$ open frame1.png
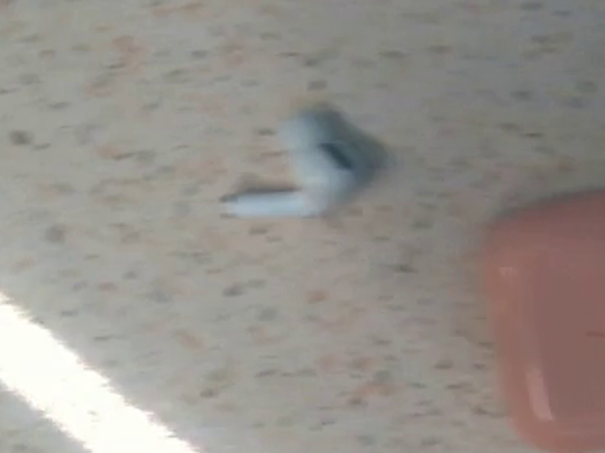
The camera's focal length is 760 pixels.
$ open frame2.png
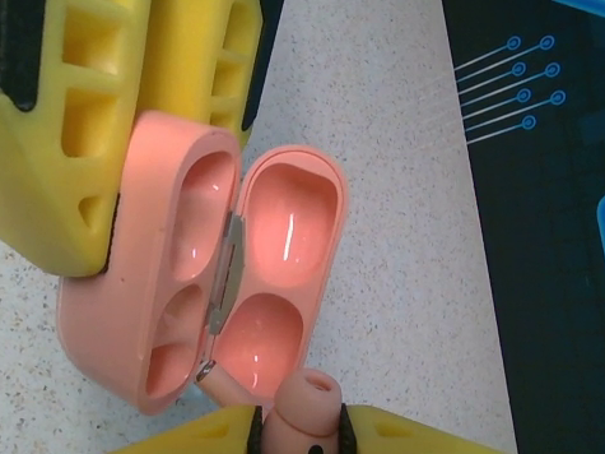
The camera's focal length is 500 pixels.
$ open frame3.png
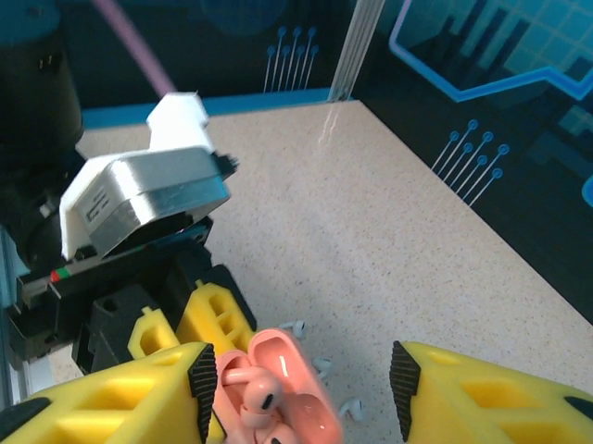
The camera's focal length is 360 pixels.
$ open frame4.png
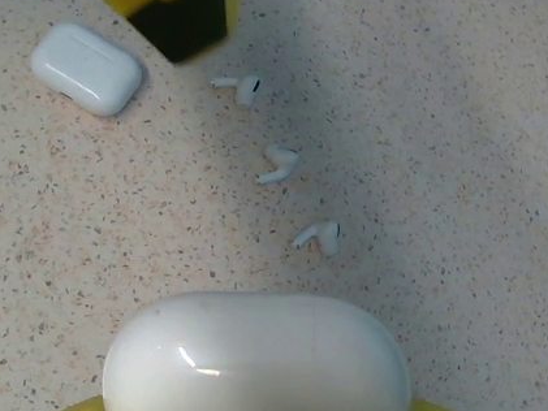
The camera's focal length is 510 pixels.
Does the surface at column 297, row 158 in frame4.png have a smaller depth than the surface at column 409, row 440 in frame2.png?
No
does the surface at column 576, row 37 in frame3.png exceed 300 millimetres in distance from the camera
Yes
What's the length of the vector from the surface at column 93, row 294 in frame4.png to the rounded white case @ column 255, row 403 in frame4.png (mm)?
234 millimetres
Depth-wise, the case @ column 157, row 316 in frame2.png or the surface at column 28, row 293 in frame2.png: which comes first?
The case @ column 157, row 316 in frame2.png
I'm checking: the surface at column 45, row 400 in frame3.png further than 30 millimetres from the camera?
Yes
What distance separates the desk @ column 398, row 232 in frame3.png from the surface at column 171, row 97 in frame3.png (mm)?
516 millimetres
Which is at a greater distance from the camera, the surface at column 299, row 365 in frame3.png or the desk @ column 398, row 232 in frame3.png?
The desk @ column 398, row 232 in frame3.png
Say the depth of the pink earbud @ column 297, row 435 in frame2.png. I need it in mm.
83 millimetres
